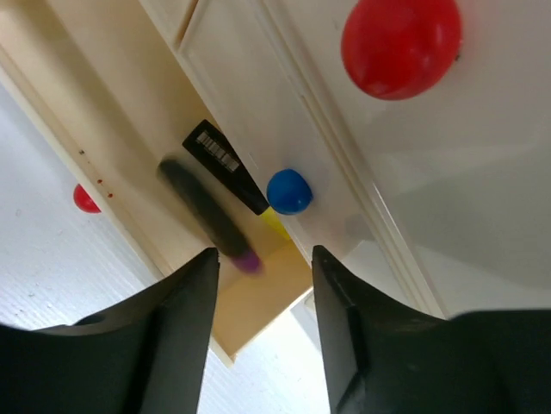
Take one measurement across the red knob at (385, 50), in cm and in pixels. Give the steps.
Real span ≈ 1.9 cm
Edge pixels: (341, 50), (459, 50)
Apparent span = 459 - 341 = 118 px
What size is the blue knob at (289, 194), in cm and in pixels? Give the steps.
Real span ≈ 1.9 cm
Edge pixels: (274, 176), (303, 211)
Apparent span = √((303 - 274)² + (211 - 176)²) = 45 px
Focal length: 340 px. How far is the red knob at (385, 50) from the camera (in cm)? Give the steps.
Distance = focal length · real span / apparent span = 340 · 1.9 / 118 = 5.5 cm
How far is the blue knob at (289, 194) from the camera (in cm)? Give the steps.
Distance = focal length · real span / apparent span = 340 · 1.9 / 45 = 14.4 cm
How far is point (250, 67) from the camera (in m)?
0.112
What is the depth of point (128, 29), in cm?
21.4
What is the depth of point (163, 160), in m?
0.231
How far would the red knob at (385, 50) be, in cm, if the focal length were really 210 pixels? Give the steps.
Distance = focal length · real span / apparent span = 210 · 1.9 / 118 = 3.4 cm
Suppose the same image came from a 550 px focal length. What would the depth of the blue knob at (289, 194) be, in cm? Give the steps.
Distance = focal length · real span / apparent span = 550 · 1.9 / 45 = 23.2 cm
